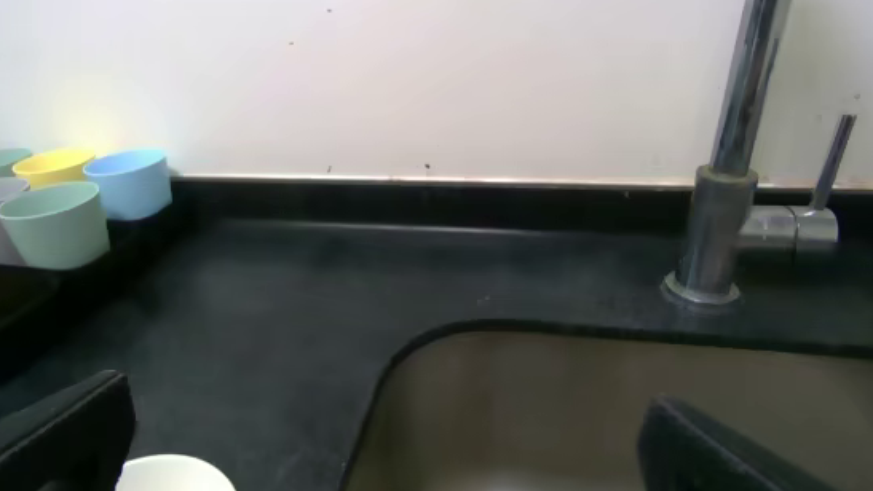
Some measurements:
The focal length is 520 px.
the white cup at column 177, row 485 forward distance from tips along the gripper's axis	97mm
TCP to the faucet at column 750, row 66 along tool axis	265mm
the white cup at column 177, row 485 lateral position vs fingertips	106mm to the left
L/R of the faucet at column 750, row 66 w.r.t. gripper	right
